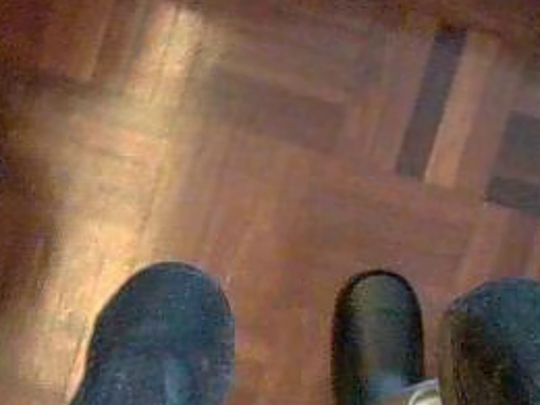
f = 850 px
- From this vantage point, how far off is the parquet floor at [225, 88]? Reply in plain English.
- The depth of the parquet floor at [225, 88] is 665mm.
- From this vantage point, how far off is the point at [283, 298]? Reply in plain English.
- The depth of the point at [283, 298] is 660mm.
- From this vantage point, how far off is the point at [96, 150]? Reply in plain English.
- The depth of the point at [96, 150] is 665mm.
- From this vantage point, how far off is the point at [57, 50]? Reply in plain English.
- The depth of the point at [57, 50] is 667mm.
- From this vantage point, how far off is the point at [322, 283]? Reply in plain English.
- The depth of the point at [322, 283] is 660mm.
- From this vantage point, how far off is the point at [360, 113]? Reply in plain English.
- The depth of the point at [360, 113] is 663mm.
